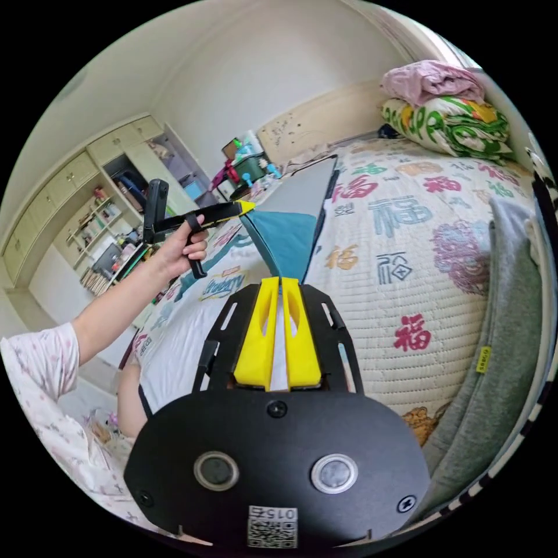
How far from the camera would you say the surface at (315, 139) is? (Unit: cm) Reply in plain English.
In camera coordinates, the surface at (315, 139) has a depth of 213.1 centimeters.
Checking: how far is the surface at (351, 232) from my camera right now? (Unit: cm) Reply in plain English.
The range from the camera to the surface at (351, 232) is 50.7 centimeters.
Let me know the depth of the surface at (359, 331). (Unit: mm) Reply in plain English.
The surface at (359, 331) has a depth from the camera of 306 millimeters.
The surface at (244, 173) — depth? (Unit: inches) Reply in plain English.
From the lens, the surface at (244, 173) is about 108.4 inches away.
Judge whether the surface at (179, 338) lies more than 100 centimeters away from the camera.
no
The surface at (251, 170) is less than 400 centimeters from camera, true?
yes
